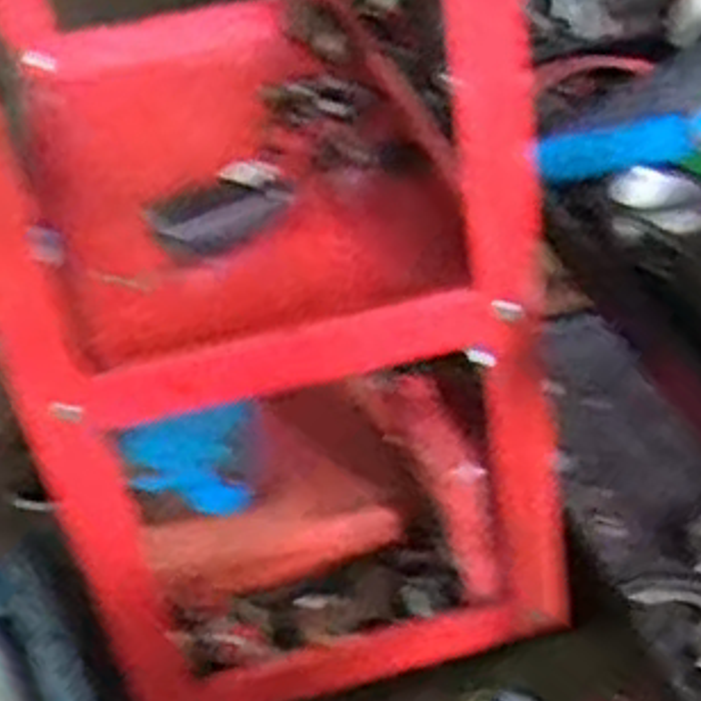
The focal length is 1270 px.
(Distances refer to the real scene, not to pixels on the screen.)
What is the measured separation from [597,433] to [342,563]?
27.4 cm

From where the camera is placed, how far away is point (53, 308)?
2.578 feet

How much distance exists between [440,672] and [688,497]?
0.894 feet

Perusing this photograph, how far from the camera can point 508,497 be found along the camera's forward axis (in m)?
0.952

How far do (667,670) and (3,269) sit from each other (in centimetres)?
55.8

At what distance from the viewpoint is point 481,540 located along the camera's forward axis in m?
0.986

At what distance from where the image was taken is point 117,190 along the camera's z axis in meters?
1.166

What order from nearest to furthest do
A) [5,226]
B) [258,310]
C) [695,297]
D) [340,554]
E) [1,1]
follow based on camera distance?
[5,226], [695,297], [258,310], [340,554], [1,1]

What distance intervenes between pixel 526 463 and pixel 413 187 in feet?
0.997

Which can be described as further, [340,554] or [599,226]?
[340,554]

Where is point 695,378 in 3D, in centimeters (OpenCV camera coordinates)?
(20.8, 1.7, 75.0)

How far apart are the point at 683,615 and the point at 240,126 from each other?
1.963 ft

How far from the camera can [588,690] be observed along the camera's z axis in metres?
0.980

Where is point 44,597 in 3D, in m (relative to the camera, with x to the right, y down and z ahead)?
(-0.263, 0.214, 1.118)

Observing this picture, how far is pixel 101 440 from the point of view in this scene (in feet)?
2.720

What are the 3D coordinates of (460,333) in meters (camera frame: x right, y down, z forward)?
(0.075, -0.011, 0.857)

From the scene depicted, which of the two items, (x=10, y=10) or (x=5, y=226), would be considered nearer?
(x=5, y=226)

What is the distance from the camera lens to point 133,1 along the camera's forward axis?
54.58 inches

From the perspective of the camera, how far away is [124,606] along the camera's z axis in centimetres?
90.0

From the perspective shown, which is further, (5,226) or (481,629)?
(481,629)

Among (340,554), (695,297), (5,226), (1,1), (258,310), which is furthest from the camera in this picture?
(1,1)

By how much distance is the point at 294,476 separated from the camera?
111.1 cm

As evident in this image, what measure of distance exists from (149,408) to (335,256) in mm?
237
